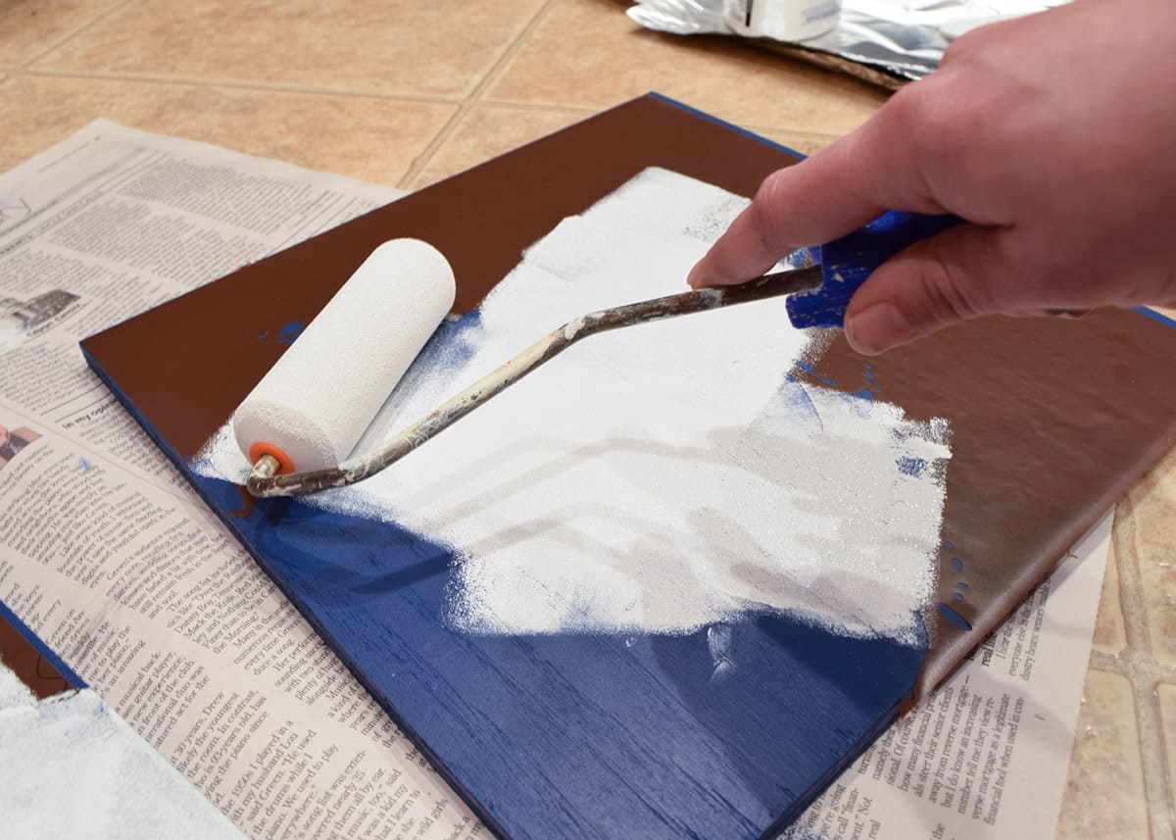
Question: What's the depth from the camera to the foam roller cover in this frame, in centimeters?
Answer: 43.3 cm.

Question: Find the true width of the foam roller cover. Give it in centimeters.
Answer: 3.8 cm.

